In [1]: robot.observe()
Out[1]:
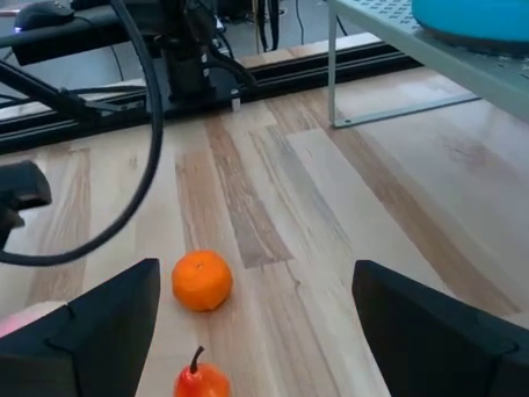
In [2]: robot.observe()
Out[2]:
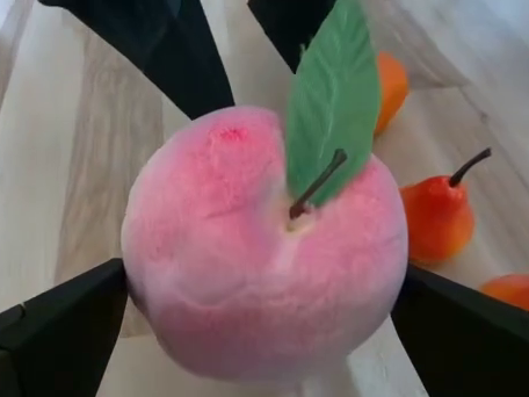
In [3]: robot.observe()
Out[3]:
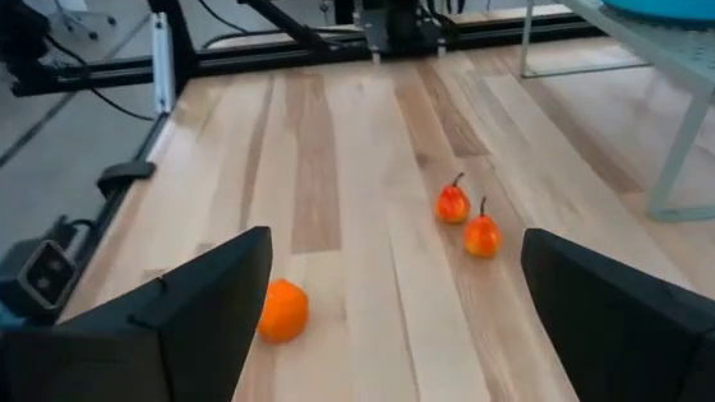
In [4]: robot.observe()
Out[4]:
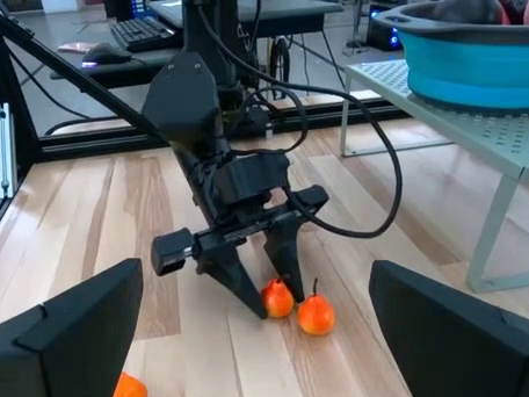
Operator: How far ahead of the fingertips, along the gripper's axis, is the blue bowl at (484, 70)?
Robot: 252 mm
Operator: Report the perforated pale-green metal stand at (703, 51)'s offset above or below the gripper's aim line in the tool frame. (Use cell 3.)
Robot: 34 mm up
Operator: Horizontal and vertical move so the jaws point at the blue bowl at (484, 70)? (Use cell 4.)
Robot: 215 mm to the right / 57 mm up
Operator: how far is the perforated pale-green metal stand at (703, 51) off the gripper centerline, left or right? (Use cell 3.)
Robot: 256 mm to the right
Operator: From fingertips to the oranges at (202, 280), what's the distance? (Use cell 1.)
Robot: 154 mm
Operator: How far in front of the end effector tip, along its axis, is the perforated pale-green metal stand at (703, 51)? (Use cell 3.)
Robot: 240 mm
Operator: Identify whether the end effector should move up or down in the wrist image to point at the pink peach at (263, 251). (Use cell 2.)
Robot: up
